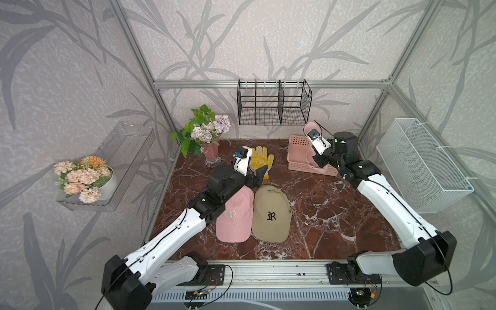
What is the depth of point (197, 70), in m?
0.927
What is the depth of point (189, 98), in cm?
104.2
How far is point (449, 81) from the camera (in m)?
0.688
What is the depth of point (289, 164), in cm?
104.3
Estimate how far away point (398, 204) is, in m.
0.460
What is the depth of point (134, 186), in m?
0.862
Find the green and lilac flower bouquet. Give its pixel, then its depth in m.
(204, 127), 0.866 m
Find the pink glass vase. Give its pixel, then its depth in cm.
(212, 160), 107.1 cm
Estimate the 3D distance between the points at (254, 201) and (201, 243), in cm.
29.5
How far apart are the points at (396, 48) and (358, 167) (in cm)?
68.6
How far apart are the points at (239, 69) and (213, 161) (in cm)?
50.7
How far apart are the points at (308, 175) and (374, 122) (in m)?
0.514
